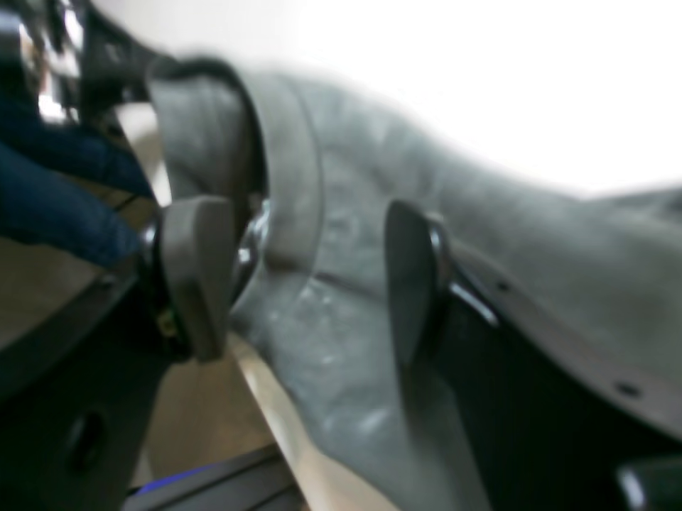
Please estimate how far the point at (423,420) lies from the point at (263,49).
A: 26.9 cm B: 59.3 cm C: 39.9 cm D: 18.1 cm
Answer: A
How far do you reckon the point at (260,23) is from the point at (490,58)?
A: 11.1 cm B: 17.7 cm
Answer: B
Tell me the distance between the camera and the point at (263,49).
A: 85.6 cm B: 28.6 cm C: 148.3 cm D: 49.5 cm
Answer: B
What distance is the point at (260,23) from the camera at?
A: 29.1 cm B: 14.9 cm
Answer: A
